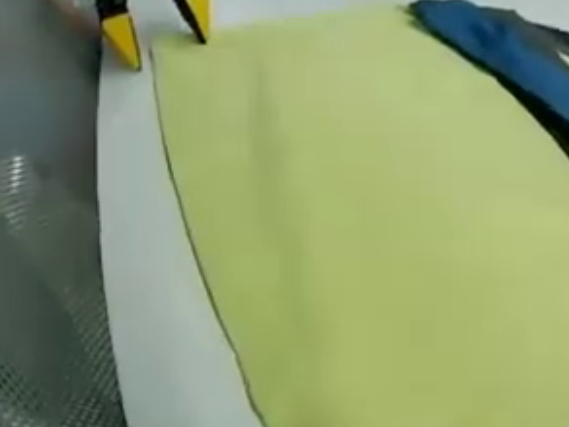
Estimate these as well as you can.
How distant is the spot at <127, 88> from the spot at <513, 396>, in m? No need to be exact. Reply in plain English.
The estimated distance from the spot at <127, 88> to the spot at <513, 396> is 0.30 m.

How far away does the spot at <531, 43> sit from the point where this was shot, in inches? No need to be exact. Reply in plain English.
The spot at <531, 43> sits 13 in from the camera.

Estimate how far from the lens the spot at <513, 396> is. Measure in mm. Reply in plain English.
Seen from the camera, the spot at <513, 396> lies at a depth of 124 mm.

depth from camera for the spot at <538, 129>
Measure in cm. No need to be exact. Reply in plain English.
The camera is separated from the spot at <538, 129> by 23 cm.

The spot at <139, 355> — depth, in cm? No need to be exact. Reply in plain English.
The estimated depth of the spot at <139, 355> from the camera is 14 cm.

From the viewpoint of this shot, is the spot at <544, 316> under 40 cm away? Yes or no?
yes

